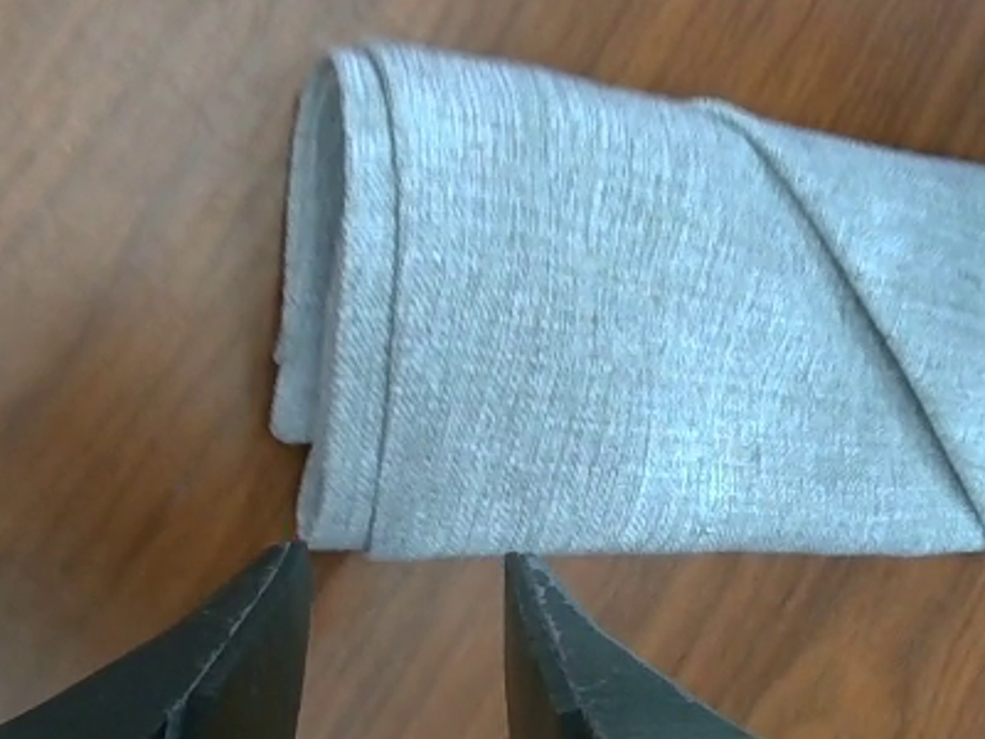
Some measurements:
1. Is the gripper's aim off the grey cloth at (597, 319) by no more than 1 centimetre? Answer in JSON.
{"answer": false}
2. The grey cloth — how far ahead of the fingertips along the approach axis, in centimeters? Answer in JSON.
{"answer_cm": 4.5}
